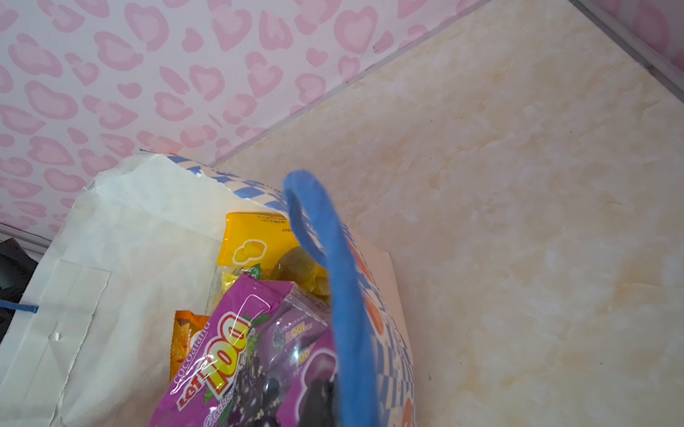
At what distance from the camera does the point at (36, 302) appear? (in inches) 9.2 in
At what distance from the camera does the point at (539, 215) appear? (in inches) 13.5 in
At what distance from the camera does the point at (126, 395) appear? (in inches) 10.6 in
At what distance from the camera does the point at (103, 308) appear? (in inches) 10.5 in
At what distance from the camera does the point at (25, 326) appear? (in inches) 8.9 in
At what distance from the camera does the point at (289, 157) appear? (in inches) 21.8 in
